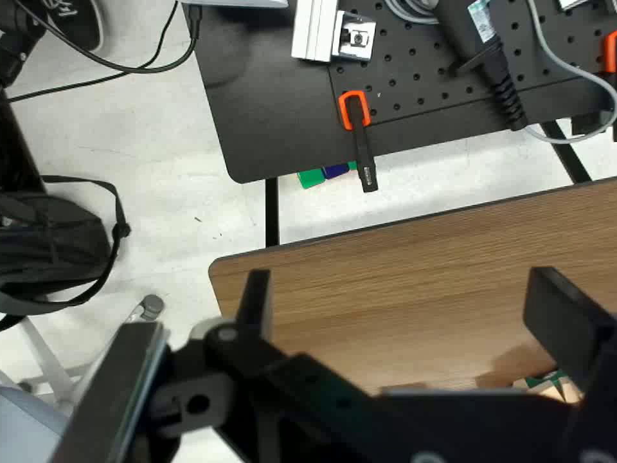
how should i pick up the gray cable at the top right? lift it gently and keep it loosely coiled so it doesn't kink or snag on anything nearby.
In this image, is pixel (229, 399) over 5 centimetres away from the camera? Reply YES or NO. YES
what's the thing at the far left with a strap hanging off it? it looks like a black bag with a shoulder strap.
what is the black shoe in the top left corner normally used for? it's worn on the foot to protect it while walking.
